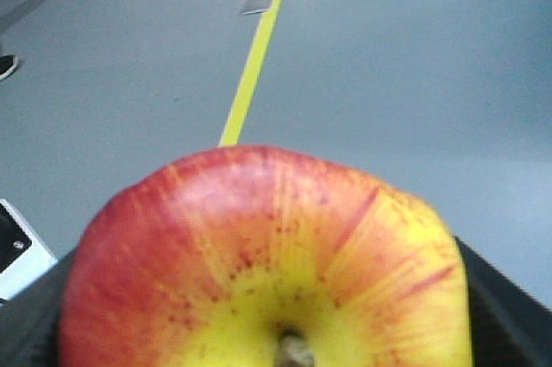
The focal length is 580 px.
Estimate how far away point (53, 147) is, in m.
1.950
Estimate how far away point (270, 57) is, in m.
1.887
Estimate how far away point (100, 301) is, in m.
0.088
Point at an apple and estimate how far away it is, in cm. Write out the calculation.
Location: (269, 302)
Endpoints: (66, 288), (466, 288)
Size in pixels = 466 - 66 = 400 px
Real size ≈ 6.2 cm
Distance = focal length * real size / size in pixels = 580 * 6.2 / 400 = 9.0 cm
